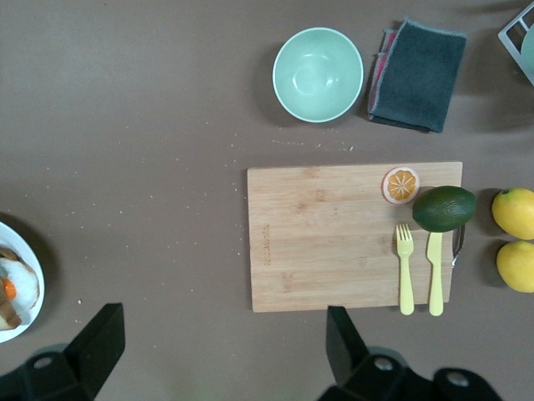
How far forward is the cutting board at (323, 222), measured from the fingertips along where the gripper points? (in inches) Tell me briefly.
=> 14.4 inches along the approach axis.
How far left or right should I steer the arm to line up with the cutting board at (323, 222)? (in inches) Tell me briefly.
=> For the cutting board at (323, 222): 4.9 inches right.
